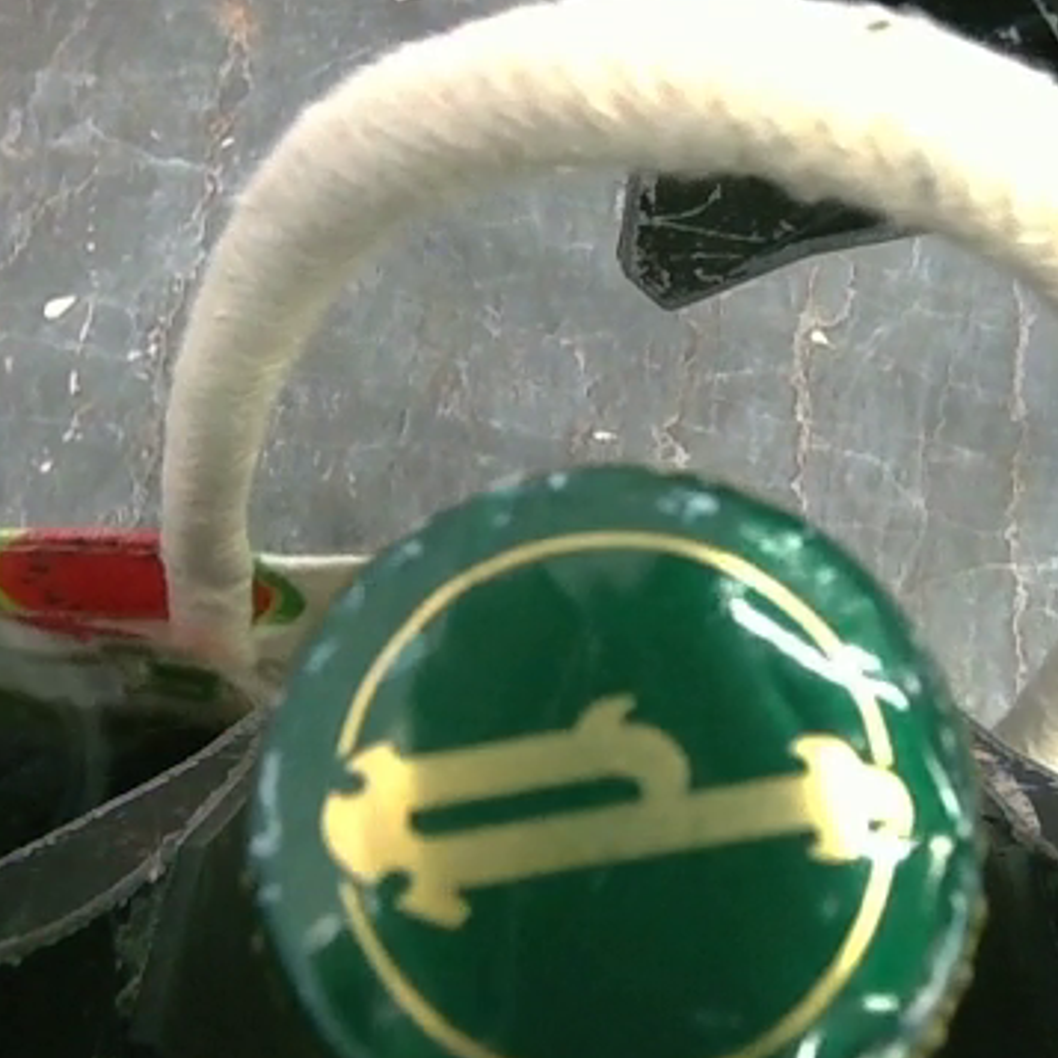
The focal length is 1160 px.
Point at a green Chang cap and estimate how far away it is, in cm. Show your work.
Pixel: (617, 863)
Opposite edges: (320, 1046), (915, 640)
Size in pixels = sqrt((915 - 320)^2 + (1046 - 640)^2) = 720 px
Real size: about 4.6 cm
Distance from the camera = focal length * real size / size in pixels = 1160 * 4.6 / 720 = 7.4 cm
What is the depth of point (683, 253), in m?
0.168
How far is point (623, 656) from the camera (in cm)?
7.3
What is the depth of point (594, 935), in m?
0.067
